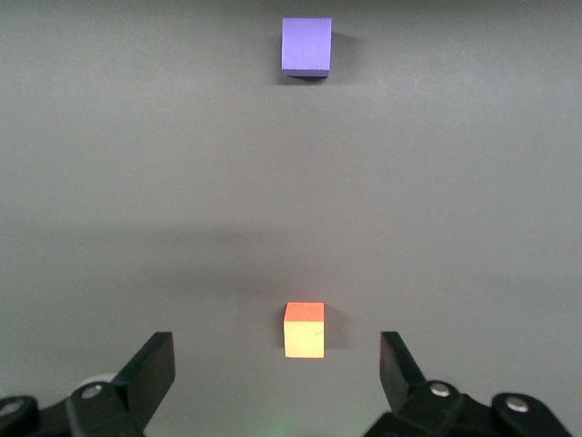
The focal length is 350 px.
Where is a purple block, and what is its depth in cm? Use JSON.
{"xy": [306, 50], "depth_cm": 44.5}
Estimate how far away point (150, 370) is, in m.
0.129
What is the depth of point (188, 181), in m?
0.553
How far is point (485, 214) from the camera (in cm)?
53.3
